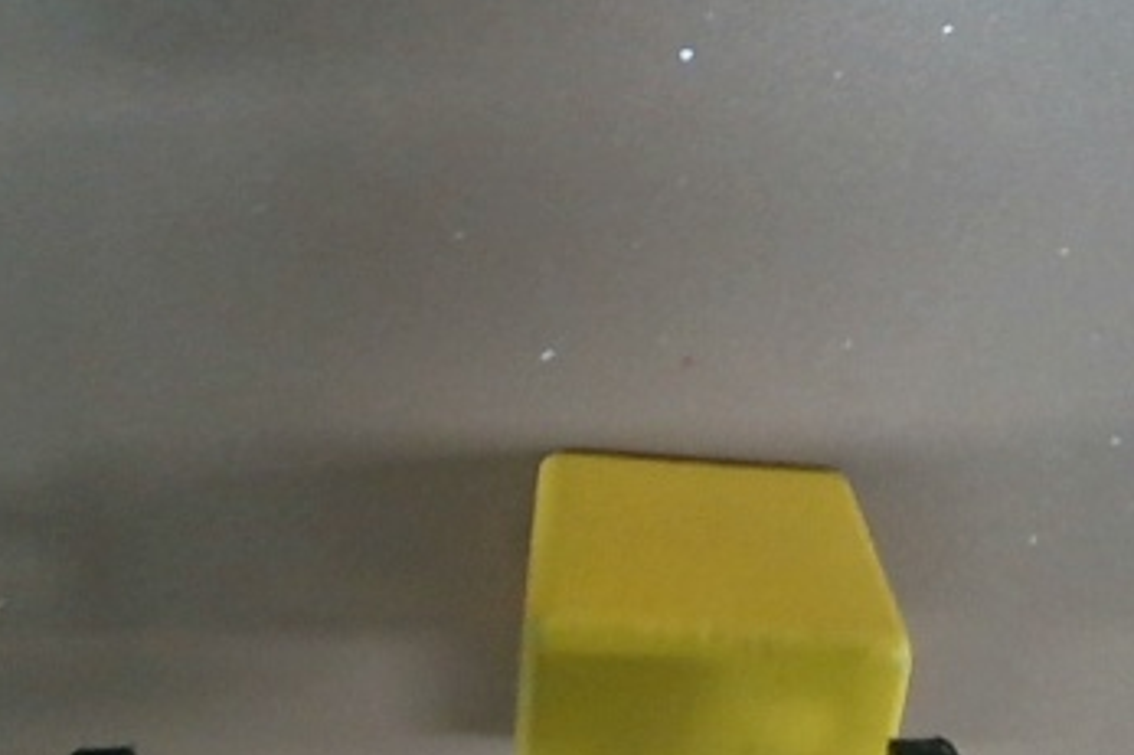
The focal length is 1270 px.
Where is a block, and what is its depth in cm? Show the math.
Location: (717, 648)
Edges: (519, 683), (901, 708)
Apparent size = √((901 − 519)² + (708 − 683)²) = 383 px
Real size ≈ 4.6 cm
Distance from the camera = focal length × real size ÷ apparent size = 1270 × 4.6 ÷ 383 = 15.3 cm
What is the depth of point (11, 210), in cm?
18.4
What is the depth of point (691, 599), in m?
0.158
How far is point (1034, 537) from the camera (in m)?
0.202
